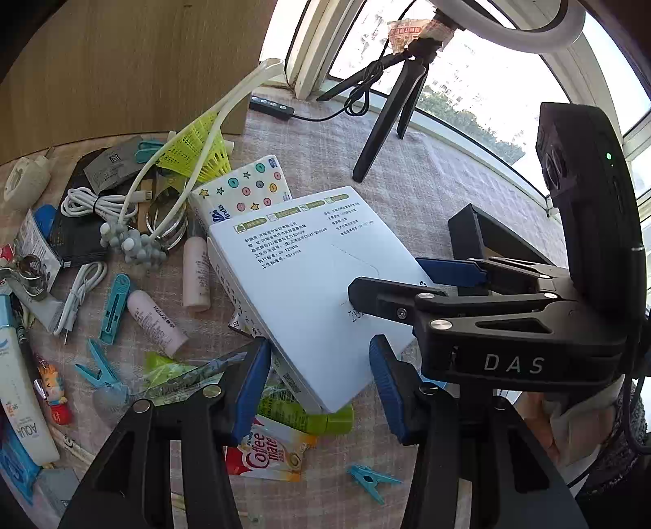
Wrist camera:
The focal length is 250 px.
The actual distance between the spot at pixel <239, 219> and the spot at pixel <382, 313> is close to 9.3 cm.
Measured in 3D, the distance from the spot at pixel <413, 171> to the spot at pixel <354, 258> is 24.2 cm.
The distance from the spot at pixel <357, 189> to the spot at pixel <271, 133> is 12.0 cm.
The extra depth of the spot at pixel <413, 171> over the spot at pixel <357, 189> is 5.7 cm.
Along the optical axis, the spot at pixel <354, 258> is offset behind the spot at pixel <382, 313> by 3.9 cm.
